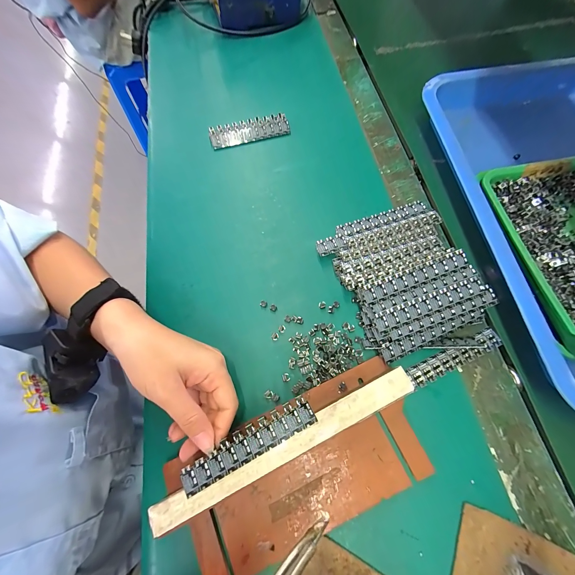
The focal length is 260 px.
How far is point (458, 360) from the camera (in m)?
0.251
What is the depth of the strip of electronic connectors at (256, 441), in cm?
20.0
